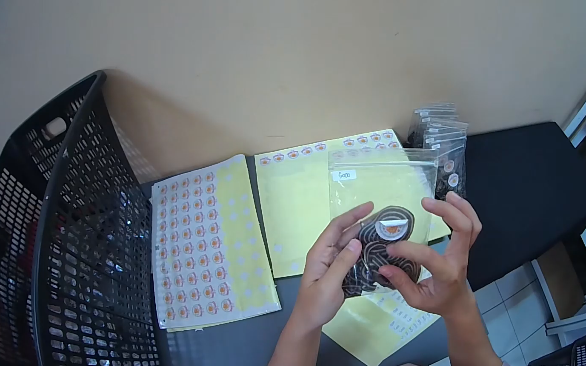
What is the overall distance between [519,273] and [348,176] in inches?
61.19

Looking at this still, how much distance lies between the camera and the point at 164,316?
405mm

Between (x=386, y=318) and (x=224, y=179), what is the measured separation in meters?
0.414

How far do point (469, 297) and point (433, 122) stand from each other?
416 millimetres

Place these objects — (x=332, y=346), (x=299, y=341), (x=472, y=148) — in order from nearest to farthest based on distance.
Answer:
1. (x=299, y=341)
2. (x=332, y=346)
3. (x=472, y=148)

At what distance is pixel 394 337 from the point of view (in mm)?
350

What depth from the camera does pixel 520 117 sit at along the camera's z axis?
592 mm

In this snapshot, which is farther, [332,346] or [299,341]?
[332,346]

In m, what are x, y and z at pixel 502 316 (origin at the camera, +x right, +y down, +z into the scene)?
(1.093, 0.781, 0.961)

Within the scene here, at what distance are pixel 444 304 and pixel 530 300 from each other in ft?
4.994

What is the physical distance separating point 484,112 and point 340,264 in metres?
0.664

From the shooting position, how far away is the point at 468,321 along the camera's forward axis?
21.2 centimetres

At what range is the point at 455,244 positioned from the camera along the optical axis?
18.6 centimetres

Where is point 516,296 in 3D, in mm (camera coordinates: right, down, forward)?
(1221, 691, 987)

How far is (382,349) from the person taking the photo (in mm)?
340

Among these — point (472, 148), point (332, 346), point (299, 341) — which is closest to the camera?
point (299, 341)

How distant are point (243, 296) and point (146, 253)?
23.4cm

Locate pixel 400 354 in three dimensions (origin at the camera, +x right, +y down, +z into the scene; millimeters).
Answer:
(155, 282, 331)

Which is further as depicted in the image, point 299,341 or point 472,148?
point 472,148

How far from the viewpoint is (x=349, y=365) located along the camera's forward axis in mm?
327

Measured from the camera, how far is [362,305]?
38.6cm

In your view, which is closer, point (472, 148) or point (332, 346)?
point (332, 346)

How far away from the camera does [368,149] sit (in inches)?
21.91
